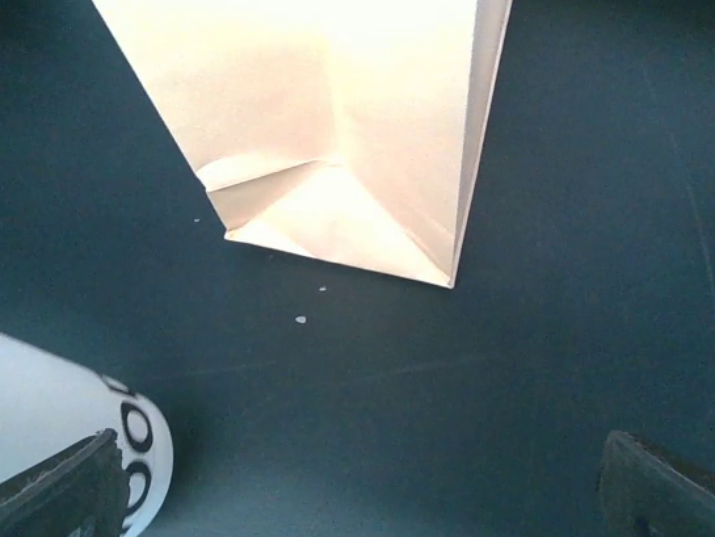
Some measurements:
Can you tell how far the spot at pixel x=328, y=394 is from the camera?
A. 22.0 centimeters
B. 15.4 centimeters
A
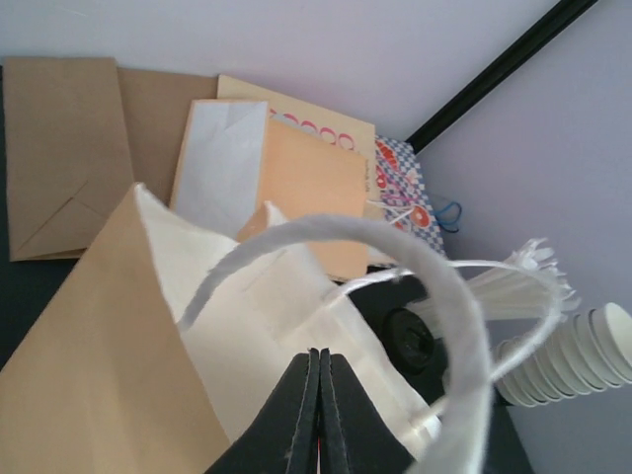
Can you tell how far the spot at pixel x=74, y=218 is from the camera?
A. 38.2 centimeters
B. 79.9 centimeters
A
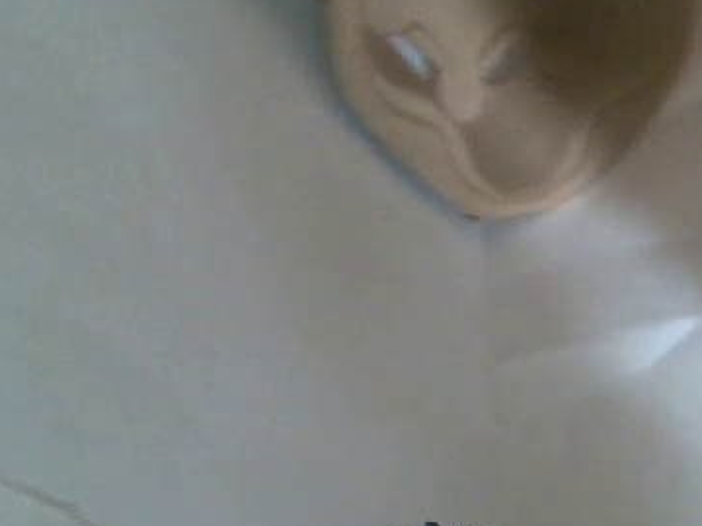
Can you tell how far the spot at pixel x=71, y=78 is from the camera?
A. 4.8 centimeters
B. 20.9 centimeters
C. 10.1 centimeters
B
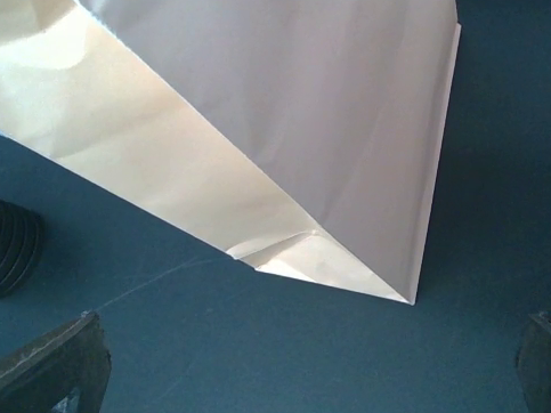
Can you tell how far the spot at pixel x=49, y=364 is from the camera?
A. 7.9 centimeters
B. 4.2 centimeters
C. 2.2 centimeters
A
